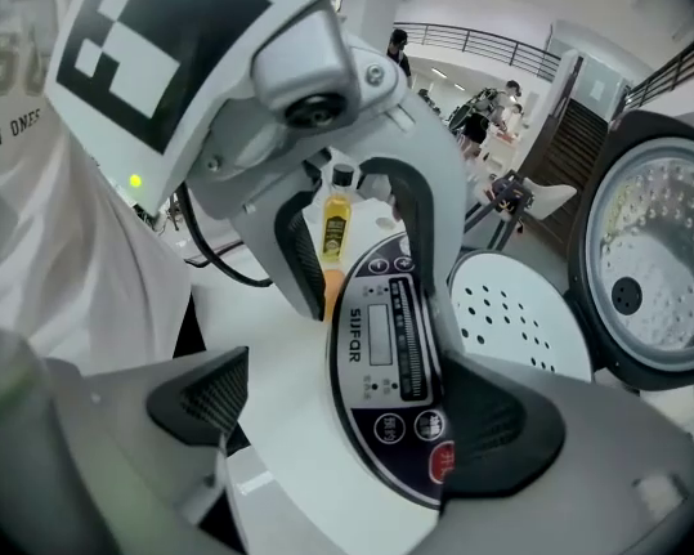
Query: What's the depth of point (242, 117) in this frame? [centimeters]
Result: 5.6 centimeters
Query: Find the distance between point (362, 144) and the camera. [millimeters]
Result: 81 millimeters
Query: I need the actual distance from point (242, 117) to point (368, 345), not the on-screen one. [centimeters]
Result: 13.2 centimeters
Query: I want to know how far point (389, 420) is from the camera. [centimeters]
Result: 8.9 centimeters
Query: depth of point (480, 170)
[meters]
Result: 2.240 meters
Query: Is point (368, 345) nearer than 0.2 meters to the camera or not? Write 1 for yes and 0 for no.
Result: 1
